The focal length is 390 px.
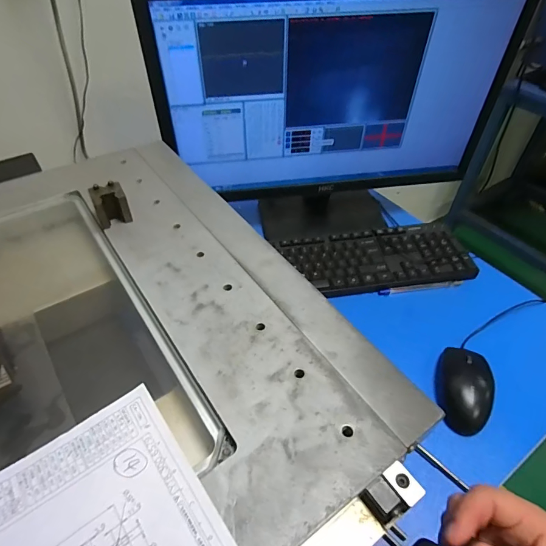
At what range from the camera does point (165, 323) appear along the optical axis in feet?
1.007

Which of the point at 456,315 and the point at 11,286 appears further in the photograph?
the point at 456,315

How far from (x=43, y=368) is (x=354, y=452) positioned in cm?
22.4

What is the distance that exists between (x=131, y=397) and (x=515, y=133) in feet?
5.528

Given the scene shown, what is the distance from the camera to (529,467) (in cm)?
103.0

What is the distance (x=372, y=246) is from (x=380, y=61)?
10.63 inches

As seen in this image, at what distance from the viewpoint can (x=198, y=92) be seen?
0.516 meters

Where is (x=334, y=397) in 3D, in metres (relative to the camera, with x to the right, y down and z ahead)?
(0.042, 0.085, 0.265)

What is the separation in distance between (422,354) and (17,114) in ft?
2.407

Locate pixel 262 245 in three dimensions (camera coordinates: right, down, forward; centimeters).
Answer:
(-1.0, -2.6, 36.9)

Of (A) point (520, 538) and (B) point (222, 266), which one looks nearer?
(A) point (520, 538)

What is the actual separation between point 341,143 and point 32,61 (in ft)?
1.656

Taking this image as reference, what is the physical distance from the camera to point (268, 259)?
1.169ft

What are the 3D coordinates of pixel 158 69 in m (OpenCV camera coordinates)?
(-0.144, -0.258, 0.488)

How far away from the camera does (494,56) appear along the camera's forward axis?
53.2 centimetres

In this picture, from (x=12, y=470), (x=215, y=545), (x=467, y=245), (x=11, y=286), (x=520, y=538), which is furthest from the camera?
(x=467, y=245)

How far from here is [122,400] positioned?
0.842 ft

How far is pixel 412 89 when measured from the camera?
0.551 metres

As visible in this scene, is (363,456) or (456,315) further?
(456,315)

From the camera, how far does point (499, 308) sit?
1.845 ft

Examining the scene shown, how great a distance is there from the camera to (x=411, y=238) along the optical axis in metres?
0.650

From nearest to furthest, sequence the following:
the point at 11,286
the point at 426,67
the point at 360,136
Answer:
the point at 11,286 → the point at 426,67 → the point at 360,136

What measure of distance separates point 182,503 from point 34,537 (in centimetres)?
7.8
